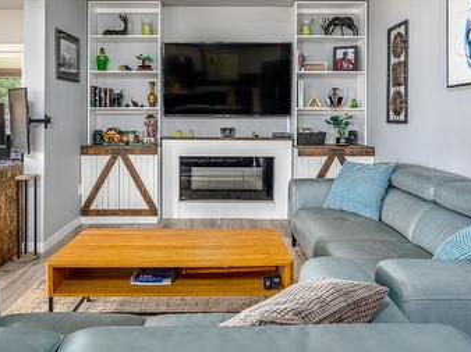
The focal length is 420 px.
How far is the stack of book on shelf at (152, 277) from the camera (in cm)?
231.8
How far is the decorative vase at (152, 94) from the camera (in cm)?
498.4
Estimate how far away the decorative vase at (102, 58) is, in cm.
494.5
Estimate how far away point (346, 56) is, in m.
4.988
